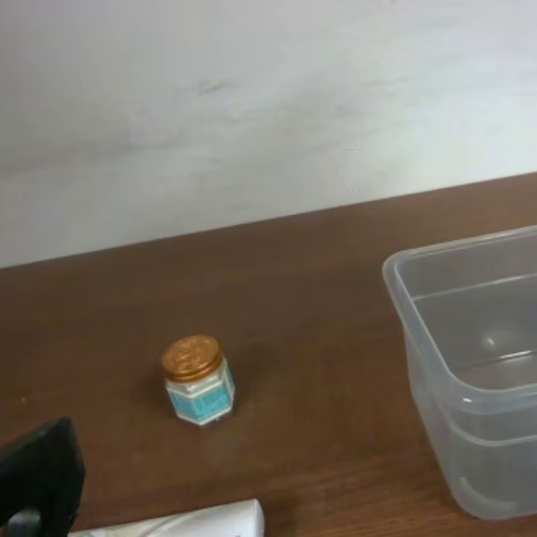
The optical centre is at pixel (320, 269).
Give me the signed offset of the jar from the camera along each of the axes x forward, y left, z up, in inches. (12.4, 3.0, -3.0)
